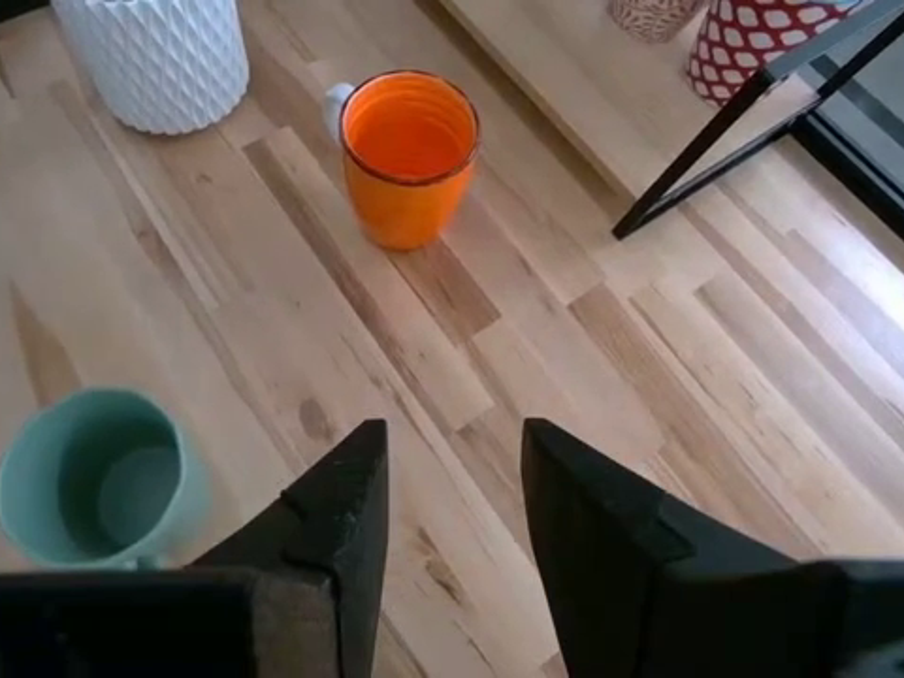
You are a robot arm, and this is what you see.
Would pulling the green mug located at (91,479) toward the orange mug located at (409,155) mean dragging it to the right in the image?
Yes
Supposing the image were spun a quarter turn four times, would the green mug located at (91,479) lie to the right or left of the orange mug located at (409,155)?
Left
